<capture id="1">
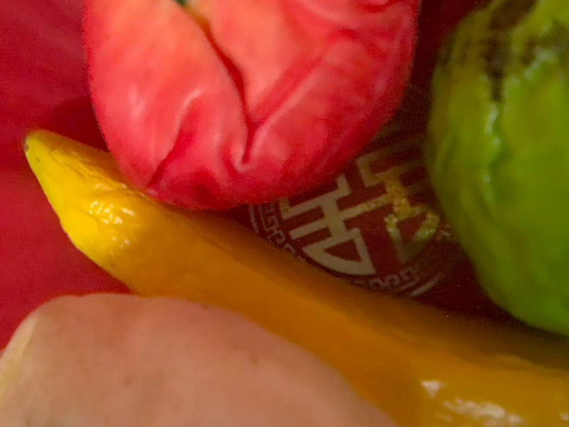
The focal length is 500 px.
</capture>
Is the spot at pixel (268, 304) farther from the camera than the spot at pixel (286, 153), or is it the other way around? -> the spot at pixel (268, 304)
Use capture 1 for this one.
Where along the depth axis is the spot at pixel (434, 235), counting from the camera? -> 14.3 cm
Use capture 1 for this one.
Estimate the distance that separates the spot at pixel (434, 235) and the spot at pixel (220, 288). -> 6.1 cm
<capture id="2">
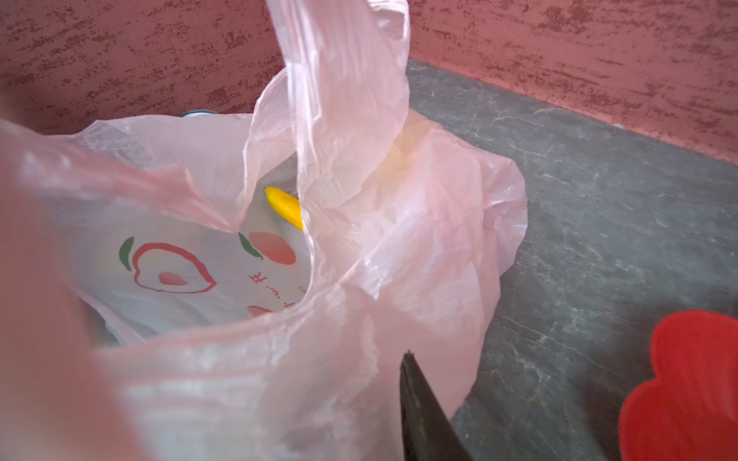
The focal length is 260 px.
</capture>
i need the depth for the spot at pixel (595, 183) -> 34.3 cm
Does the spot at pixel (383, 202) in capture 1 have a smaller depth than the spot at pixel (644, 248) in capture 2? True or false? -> true
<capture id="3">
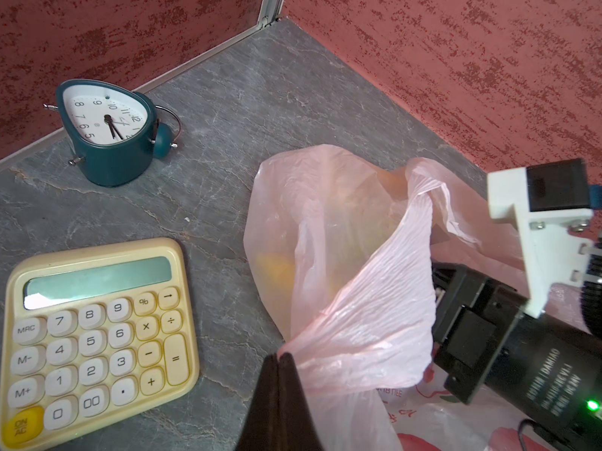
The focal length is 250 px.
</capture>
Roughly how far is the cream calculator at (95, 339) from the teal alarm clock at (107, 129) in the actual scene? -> 17.9 cm
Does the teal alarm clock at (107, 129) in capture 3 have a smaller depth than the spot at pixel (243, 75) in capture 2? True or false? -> true
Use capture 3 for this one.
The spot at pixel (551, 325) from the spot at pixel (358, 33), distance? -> 57.5 cm
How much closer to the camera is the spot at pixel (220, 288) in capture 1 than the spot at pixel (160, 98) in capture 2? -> 35.6 cm
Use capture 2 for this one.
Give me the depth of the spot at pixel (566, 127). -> 41.4 cm
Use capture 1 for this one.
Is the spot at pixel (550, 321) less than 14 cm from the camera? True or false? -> true
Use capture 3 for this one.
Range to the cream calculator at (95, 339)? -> 17.7 cm
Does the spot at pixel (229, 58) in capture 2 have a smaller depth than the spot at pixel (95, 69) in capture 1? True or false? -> false
